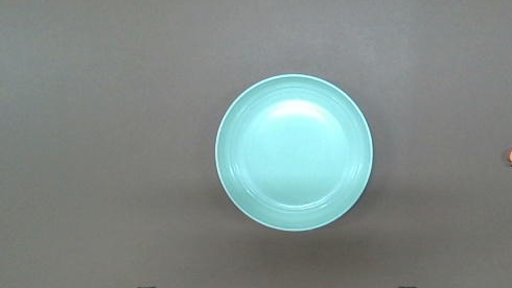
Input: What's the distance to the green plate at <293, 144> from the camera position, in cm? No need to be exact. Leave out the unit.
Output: 53
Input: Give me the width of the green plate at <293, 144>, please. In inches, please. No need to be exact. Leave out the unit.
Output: 8
